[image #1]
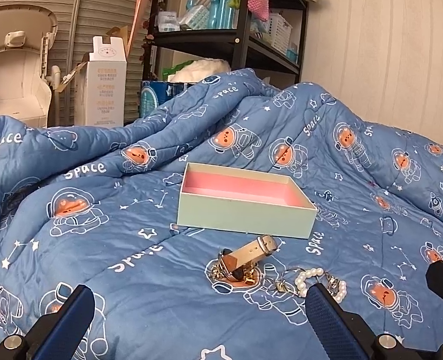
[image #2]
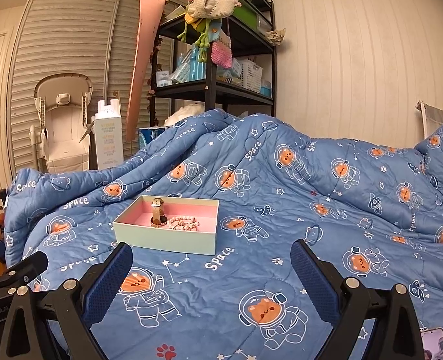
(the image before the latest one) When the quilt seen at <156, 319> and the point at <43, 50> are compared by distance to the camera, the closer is the quilt seen at <156, 319>.
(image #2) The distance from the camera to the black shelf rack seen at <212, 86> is 85 cm.
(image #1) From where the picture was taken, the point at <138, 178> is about 48 cm away.
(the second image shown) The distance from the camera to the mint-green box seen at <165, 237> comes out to 33 cm.
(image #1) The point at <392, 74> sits 120 cm from the camera.
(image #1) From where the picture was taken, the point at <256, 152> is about 59 cm away.
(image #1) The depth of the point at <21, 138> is 31 cm.
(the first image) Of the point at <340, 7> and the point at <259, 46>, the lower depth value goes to the point at <259, 46>.
